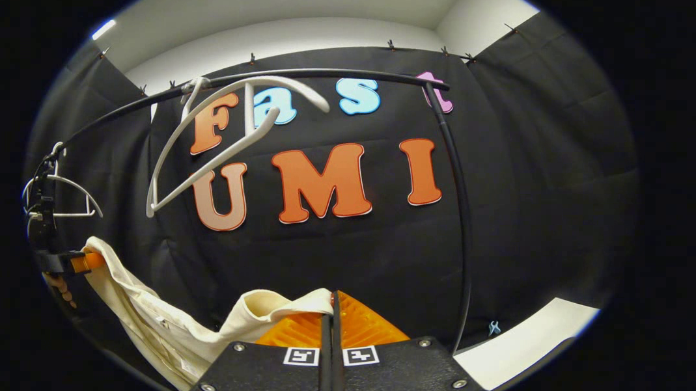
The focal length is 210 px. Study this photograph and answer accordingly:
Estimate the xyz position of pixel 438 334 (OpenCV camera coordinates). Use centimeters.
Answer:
(52.3, 84.4, 80.8)

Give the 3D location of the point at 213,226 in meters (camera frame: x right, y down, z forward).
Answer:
(-0.638, 0.170, 0.837)

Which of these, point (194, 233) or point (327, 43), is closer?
point (194, 233)

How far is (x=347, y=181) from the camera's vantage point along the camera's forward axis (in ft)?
2.852

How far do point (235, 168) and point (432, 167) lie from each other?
0.915m

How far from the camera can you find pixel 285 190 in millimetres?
860

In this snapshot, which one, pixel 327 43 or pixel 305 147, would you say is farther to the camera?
pixel 327 43

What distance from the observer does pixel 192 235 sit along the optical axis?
855 mm

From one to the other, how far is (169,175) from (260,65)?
90.4 centimetres

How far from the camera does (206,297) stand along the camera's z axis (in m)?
0.831

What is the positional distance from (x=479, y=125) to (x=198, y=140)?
1.534 m

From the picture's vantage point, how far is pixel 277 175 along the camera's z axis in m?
0.869

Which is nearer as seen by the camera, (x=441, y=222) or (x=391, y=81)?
(x=391, y=81)

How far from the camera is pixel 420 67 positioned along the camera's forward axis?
3.269 feet

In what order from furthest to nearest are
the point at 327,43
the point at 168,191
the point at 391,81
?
the point at 327,43 → the point at 168,191 → the point at 391,81

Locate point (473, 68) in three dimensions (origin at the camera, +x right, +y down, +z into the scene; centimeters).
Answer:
(96.0, -102.8, 102.8)

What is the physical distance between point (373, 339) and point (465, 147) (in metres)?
1.108

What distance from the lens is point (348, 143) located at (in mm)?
892

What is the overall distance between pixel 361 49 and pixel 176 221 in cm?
157.4

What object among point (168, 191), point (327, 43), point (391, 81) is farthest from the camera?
point (327, 43)

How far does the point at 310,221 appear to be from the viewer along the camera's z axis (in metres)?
0.853

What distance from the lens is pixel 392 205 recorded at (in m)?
0.872

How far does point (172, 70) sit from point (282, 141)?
146.8 centimetres
